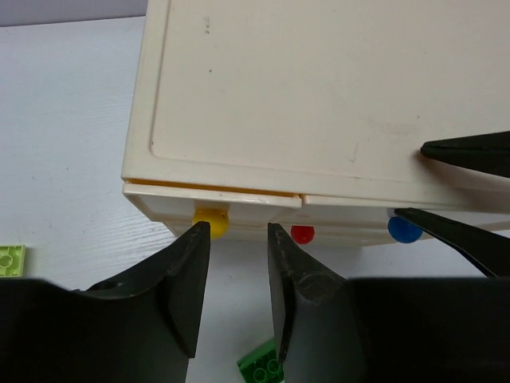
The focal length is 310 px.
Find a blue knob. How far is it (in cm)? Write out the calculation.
Pixel: (404, 229)
Opposite edges: (388, 223), (417, 239)
Apparent size = √((417 − 388)² + (239 − 223)²) = 33 px
True size ≈ 1.7 cm
Distance = focal length × true size / apparent size = 310 × 1.7 / 33 = 16.0 cm
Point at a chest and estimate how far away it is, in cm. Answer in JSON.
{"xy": [304, 96], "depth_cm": 14.6}
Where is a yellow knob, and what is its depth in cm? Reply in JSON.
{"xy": [212, 220], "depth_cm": 15.7}
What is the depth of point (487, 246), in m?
0.10
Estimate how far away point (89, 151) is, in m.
0.36
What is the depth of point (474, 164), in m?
0.13
